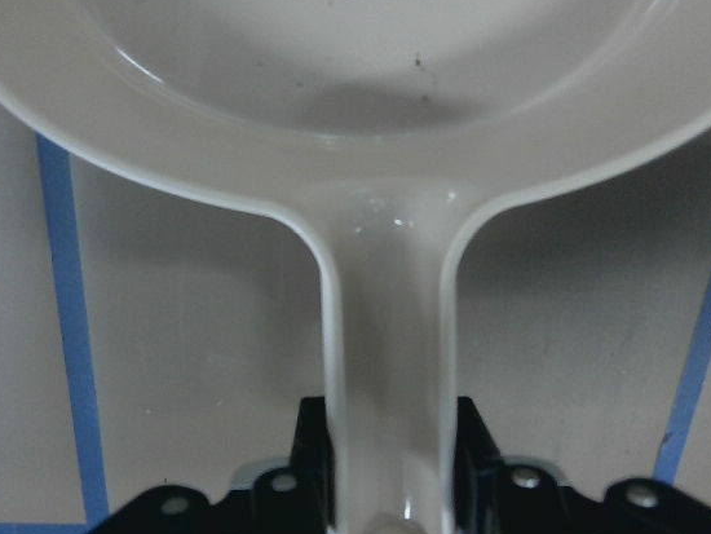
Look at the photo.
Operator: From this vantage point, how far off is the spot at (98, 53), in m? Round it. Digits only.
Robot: 0.17
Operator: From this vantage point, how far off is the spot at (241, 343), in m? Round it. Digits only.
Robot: 0.22
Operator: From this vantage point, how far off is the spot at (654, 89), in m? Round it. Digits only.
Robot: 0.16
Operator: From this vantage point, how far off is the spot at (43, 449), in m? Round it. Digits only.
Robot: 0.23
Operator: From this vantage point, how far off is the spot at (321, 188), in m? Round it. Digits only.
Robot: 0.16
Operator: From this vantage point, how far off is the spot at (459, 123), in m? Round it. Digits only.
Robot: 0.19
